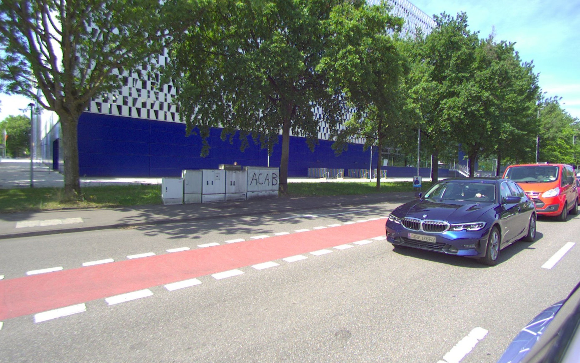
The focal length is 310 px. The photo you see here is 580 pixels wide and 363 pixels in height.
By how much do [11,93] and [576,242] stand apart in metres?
17.0

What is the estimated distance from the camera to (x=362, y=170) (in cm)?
4609

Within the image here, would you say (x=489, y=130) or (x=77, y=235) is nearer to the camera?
(x=77, y=235)

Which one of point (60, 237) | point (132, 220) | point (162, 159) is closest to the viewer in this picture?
point (60, 237)

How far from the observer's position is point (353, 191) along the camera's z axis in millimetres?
21591

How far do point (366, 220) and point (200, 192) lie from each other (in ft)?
24.2

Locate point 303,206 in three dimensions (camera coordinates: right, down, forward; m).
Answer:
(0.58, 1.07, 13.76)

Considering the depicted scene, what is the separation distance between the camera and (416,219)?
18.3ft

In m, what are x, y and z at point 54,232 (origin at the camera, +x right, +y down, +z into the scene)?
(-5.99, 1.24, 7.77)

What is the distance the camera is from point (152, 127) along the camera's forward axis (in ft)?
85.6

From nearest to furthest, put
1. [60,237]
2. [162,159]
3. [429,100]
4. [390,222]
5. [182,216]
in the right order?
[390,222] → [60,237] → [182,216] → [429,100] → [162,159]

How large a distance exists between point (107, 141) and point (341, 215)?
20.9m

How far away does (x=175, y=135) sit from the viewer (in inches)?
1082

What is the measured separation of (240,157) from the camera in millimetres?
32073

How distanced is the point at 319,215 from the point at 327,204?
3.16 m

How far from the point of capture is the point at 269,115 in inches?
727

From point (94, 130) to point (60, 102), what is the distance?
1423cm

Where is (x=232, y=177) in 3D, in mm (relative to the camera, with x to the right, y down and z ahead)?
(-2718, -172, 14703)

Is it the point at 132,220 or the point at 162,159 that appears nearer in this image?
the point at 132,220

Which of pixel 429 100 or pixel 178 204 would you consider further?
pixel 429 100

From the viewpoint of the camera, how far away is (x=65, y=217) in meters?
9.34

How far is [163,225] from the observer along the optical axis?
9174 millimetres

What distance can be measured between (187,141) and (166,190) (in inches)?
653
